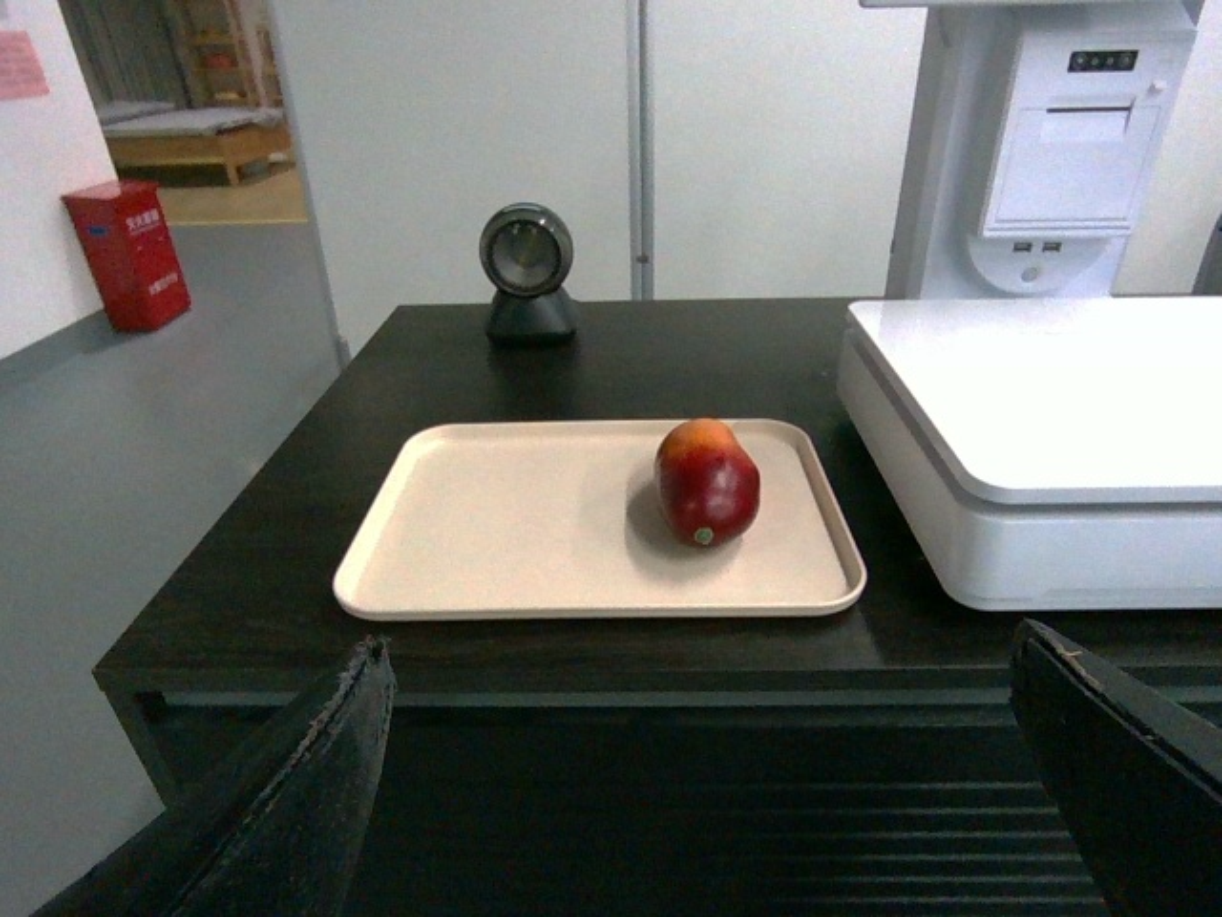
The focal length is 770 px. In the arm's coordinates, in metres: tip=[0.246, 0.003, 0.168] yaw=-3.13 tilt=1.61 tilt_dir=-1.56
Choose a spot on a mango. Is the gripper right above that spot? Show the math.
Mango: pixel (707, 484)
Spot straight below the gripper: below the image
Gap right in the image ≈ 0.036 m
Gap up in the image ≈ 0.313 m
Image right, in the arm's axes = (cos(yaw), sin(yaw)) = (cos(-3.13), sin(-3.13)) = (-1.000, -0.012)
Image up, in the arm's axes = (-sin(yaw), cos(yaw)) = (0.012, -1.000)
Move = gap right * image right + gap up * image up = 0.036 * (-1.000, -0.012) + 0.313 * (0.012, -1.000) = (-0.032, -0.313) m
Target = tip + move = (0.246, 0.003) + (-0.032, -0.313) = (0.214, -0.310) m
Distance to move = sqrt((-0.032)^2 + (-0.313)^2) = 0.315 m
Lined up (within 0.02 m)? 0.315 >= 0.02, so no
